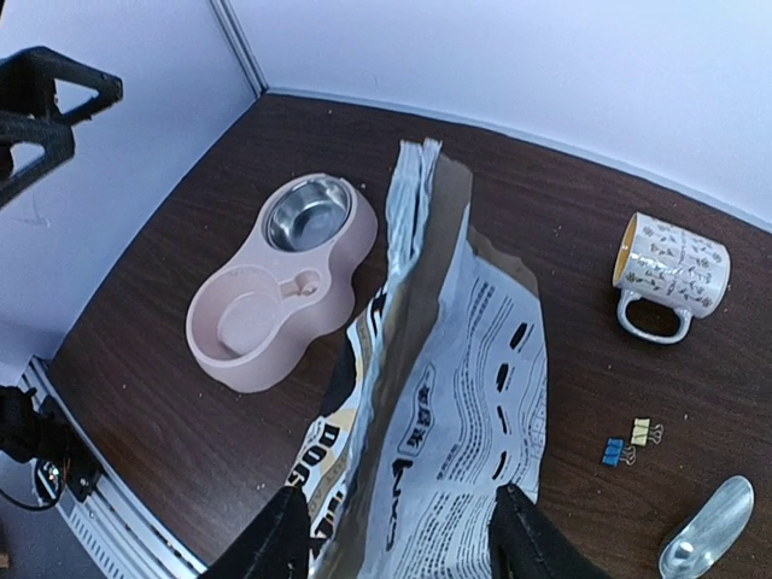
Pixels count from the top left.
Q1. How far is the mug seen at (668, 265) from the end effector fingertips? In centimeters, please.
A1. Roughly 38.7 cm

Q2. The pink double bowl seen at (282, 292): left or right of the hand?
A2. Left

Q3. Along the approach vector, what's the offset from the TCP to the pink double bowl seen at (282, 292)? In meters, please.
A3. Roughly 0.356 m

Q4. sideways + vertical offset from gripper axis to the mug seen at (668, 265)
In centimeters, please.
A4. Right: 27.8 cm, then down: 3.4 cm

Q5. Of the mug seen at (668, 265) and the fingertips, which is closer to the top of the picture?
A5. The mug seen at (668, 265)

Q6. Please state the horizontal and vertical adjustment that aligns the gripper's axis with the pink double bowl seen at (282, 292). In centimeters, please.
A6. Left: 12.8 cm, then down: 10.4 cm

